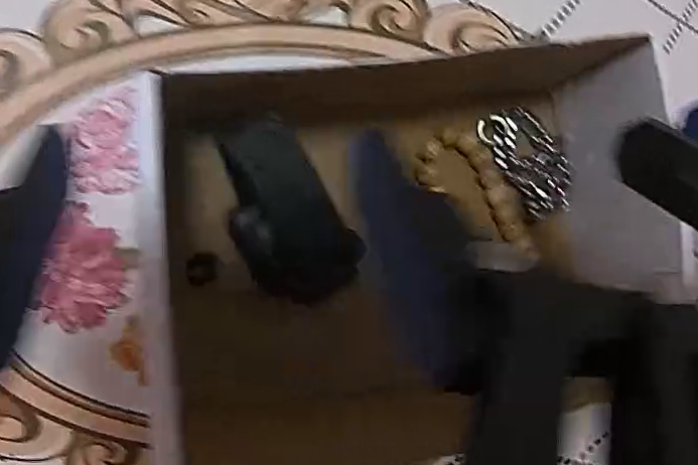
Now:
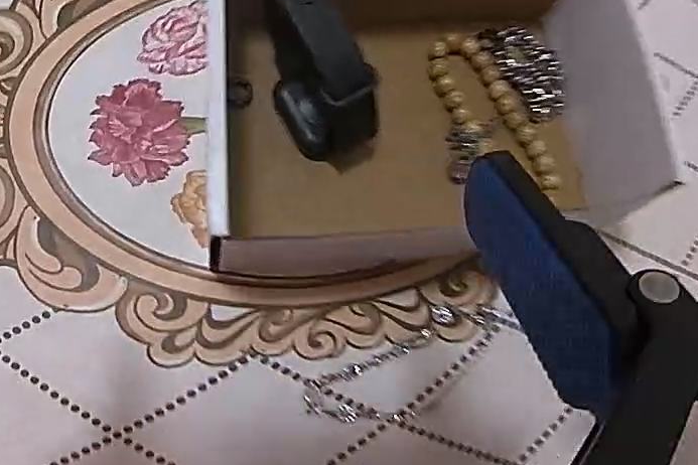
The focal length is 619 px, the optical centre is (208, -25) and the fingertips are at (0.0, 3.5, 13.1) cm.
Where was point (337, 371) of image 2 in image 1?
out of view
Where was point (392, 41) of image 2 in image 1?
[373, 136]
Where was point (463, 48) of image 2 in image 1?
[460, 144]
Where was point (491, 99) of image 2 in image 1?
[488, 205]
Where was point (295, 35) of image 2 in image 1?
[255, 193]
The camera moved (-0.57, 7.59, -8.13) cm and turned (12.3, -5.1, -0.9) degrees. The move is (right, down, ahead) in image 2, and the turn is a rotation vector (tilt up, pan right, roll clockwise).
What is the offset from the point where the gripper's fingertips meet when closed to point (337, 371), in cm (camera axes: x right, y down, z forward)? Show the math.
Same point in image 1: out of view, so can't triangulate
Estimated depth ≈ 19.7 cm
Right of the camera ≈ 4.9 cm
Down from the camera ≈ 15.1 cm
From the fingertips = (right, down, depth) - fingertips = (4.9, 15.1, 19.7) - (0.0, 3.5, 13.1) = (4.9, 11.6, 6.6) cm
Would the fingertips close on that exact spot? no
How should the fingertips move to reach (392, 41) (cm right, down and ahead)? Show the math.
Same point in image 1: (373, 136)
Lens distortion: small
Without the rotation = (373, 136) rotated by (-12.3, 5.1, 0.9) degrees = (447, 300)
Shift in y = 300 - 41 = 259 px
Pixels from centre = 300 - (-25) = 325 px
Depth = (focal length * move down - pixels from centre * move ahead) / shift = (619 * 7.59 - 325 * (-8.13)) / 259 = (4698.21 - (-2642.25)) / 259 = 7340.46 / 259 = 28.3 cm
Right of the camera ≈ 8.7 cm
Down from the camera ≈ 3.2 cm
From the fingertips = (right, down, depth) - fingertips = (8.7, 3.2, 28.3) - (0.0, 3.5, 13.1) = (8.7, -0.3, 15.2) cm
Would the fingertips close on that exact spot? no
